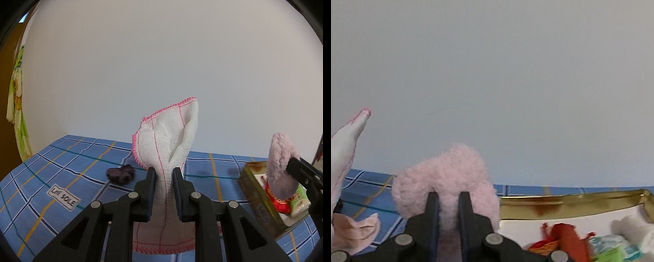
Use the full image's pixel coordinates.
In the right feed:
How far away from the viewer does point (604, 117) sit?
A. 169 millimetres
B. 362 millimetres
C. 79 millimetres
B. 362 millimetres
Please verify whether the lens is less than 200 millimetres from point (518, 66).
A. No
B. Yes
A. No
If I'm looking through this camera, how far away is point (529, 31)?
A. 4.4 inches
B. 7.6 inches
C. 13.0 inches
C. 13.0 inches
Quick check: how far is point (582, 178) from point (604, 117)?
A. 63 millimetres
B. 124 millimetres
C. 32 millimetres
B. 124 millimetres
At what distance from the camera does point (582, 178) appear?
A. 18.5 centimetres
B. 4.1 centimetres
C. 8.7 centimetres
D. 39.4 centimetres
D. 39.4 centimetres
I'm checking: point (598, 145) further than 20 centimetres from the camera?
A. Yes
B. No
A. Yes
